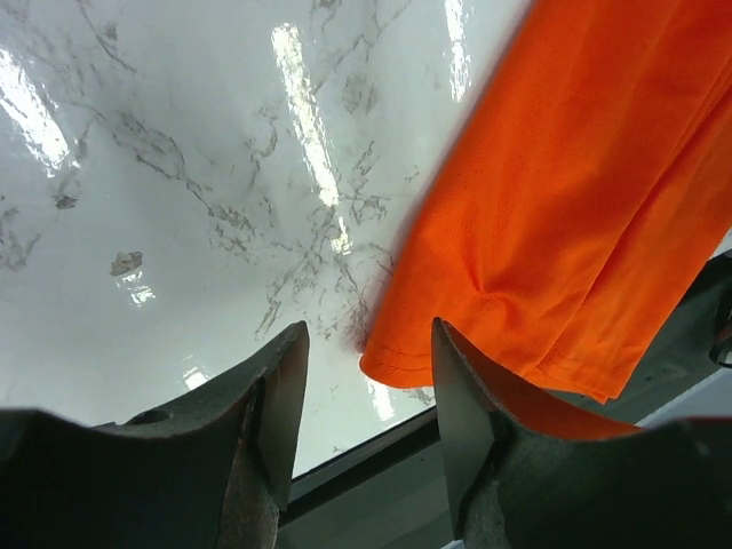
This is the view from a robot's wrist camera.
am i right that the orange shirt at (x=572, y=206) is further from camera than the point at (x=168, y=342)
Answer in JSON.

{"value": true}

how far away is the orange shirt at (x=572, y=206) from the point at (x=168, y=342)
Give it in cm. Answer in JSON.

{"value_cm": 18.0}

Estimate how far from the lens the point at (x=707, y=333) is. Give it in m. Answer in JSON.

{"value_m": 0.351}

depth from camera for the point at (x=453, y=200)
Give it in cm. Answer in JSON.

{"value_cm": 17.9}

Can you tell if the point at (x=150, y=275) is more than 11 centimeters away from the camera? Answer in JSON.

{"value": true}

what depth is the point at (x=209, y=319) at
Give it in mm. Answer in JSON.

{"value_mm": 163}

